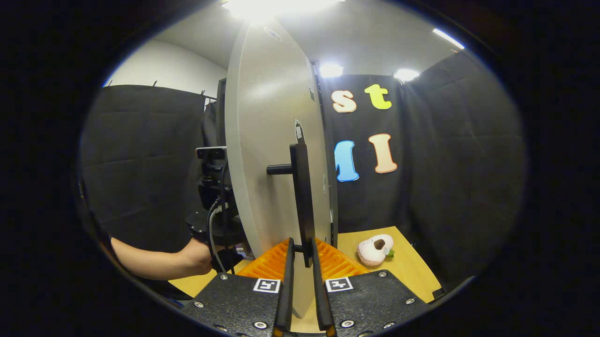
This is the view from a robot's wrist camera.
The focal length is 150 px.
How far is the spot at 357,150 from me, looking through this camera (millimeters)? Around 942 millimeters.
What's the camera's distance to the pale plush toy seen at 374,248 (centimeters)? It's roughly 51.7 centimeters from the lens.
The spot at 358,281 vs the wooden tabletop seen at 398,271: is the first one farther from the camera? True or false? False
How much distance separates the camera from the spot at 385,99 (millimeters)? 796 millimeters or so.
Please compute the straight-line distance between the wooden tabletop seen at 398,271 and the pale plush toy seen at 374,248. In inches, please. Close to 6.7 inches.
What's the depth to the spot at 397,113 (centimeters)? Maybe 79.1 centimeters.
